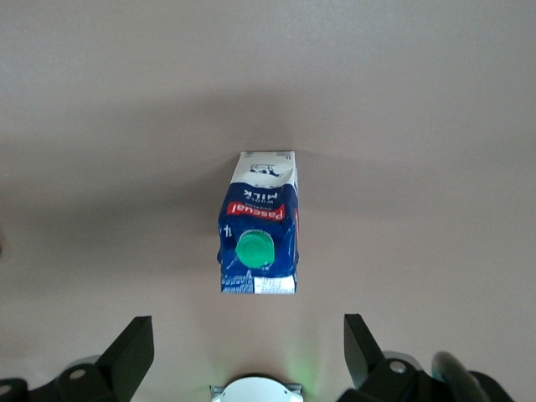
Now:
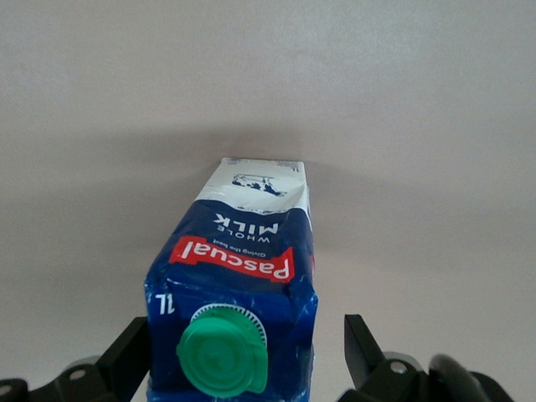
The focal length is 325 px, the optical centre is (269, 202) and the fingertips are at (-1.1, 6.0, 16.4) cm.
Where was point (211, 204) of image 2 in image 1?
[240, 185]
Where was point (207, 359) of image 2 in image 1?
[249, 252]
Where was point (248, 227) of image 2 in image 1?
[261, 195]
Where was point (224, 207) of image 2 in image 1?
[247, 186]
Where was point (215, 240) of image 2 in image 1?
[246, 203]
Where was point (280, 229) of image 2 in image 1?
[278, 195]
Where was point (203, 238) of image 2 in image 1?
[240, 202]
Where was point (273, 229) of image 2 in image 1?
[274, 196]
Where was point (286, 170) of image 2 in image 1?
[282, 158]
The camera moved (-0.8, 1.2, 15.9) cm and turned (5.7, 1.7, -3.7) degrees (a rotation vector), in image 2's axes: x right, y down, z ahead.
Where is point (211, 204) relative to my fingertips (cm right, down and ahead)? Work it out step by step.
Same point in image 1: (240, 185)
Lens distortion: small
Corrected for the turn = (240, 185) rotated by (-5.7, -1.7, 3.7) degrees = (230, 215)
Disparity in x = 230 - 211 = 19 px
Pixels from centre = 230 - 269 = -39 px
Depth = (focal length * move right - pixels from centre * move ahead) / disparity = (325 * (-0.8) - (-39) * 15.9) / 19 = (-260 - (-620.1)) / 19 = 360.1 / 19 = 19.0 cm
Right of the camera = (x - centre x) * depth / focal length = (211 - 269) * 19.0 / 325 = -3.4 cm
Down from the camera = (y - centre y) * depth / focal length = (204 - 202) * 19.0 / 325 = 0.1 cm
From the fingertips = (right, down, depth) - fingertips = (-3.4, 0.1, 19.0) - (-1.1, 6.0, 16.4) = (-2.3, -5.9, 2.6) cm
Between the fingers? no
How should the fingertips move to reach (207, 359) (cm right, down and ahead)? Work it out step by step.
Same point in image 1: (249, 252)
Lens distortion: small
Corrected for the turn = (249, 252) rotated by (-5.7, -1.7, 3.7) degrees = (234, 284)
Disparity in y = 284 - 359 = -75 px
Pixels from centre = 284 - 202 = 82 px
Depth = (focal length * move down - pixels from centre * move ahead) / disparity = (325 * 1.2 - 82 * 15.9) / (-75) = (390 - 1303.8) / (-75) = -913.8 / (-75) = 12.2 cm
Right of the camera = (x - centre x) * depth / focal length = (207 - 269) * 12.2 / 325 = -2.3 cm
Down from the camera = (y - centre y) * depth / focal length = (359 - 202) * 12.2 / 325 = 5.9 cm
From the fingertips = (right, down, depth) - fingertips = (-2.3, 5.9, 12.2) - (-1.1, 6.0, 16.4) = (-1.2, -0.1, -4.2) cm
Between the fingers? maybe
